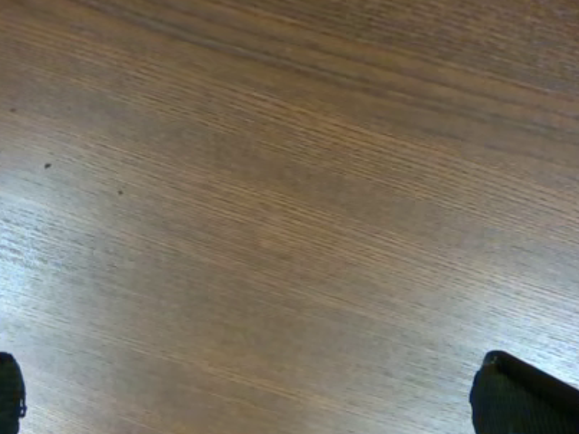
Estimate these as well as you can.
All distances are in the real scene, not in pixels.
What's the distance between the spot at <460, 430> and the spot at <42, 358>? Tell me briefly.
approx 0.26 meters
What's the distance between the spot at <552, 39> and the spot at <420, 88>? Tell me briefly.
approx 0.06 meters
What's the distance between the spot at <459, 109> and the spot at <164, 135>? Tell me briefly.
approx 0.14 meters
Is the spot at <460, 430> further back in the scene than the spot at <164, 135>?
Yes.
